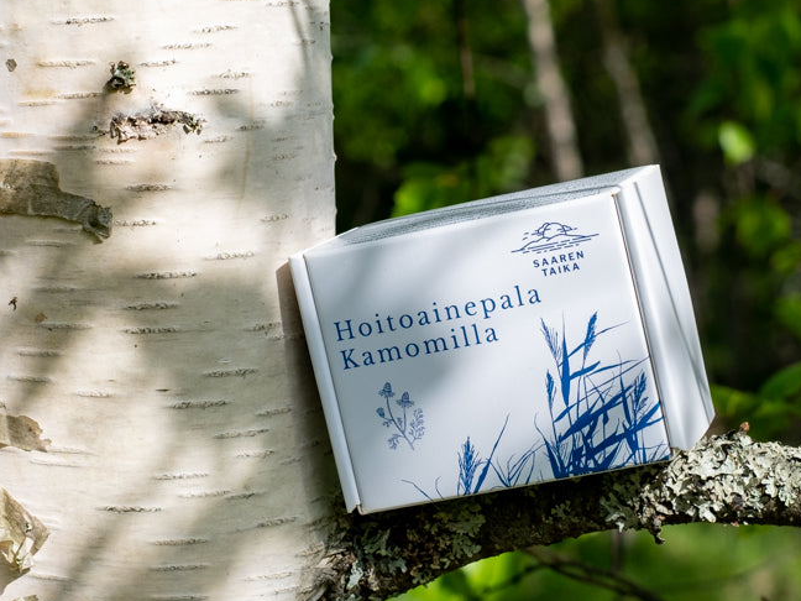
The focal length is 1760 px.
Give me the width of the white product box, please. I need it in centimeters. Reply in plain English.
The real width of the white product box is roughly 7.5 centimetres.
distance from camera to the white product box, in centimeters? Reply in plain English.
In camera coordinates, the white product box has a depth of 46.6 centimetres.
